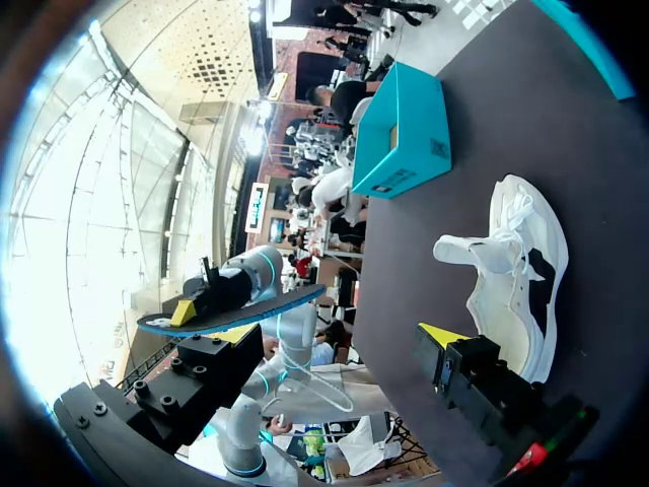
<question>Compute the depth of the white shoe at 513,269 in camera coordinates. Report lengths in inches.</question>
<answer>Around 6.3 inches</answer>
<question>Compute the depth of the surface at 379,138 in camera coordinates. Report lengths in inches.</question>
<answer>Around 29.5 inches</answer>
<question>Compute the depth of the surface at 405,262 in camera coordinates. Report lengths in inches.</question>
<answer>Around 23.3 inches</answer>
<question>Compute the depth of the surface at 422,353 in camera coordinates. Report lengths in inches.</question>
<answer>Around 4.0 inches</answer>
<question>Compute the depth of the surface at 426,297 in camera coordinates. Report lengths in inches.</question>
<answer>Around 18.3 inches</answer>
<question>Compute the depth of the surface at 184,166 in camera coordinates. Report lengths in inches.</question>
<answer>Around 179.8 inches</answer>
